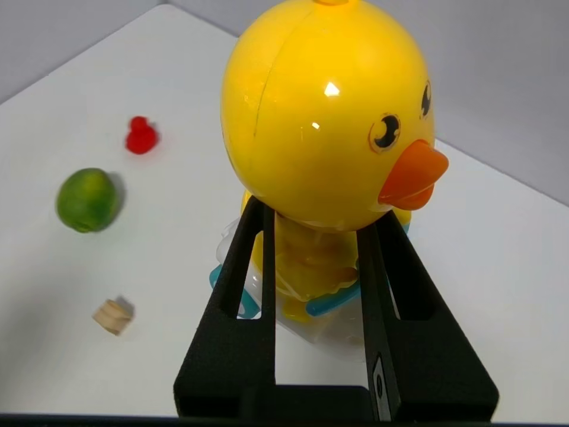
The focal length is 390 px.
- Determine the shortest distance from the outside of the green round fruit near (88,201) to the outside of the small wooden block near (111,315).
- 9.6 cm
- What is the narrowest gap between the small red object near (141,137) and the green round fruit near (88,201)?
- 7.3 cm
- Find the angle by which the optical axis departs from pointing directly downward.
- 33°
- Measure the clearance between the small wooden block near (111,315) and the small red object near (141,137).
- 22.6 cm
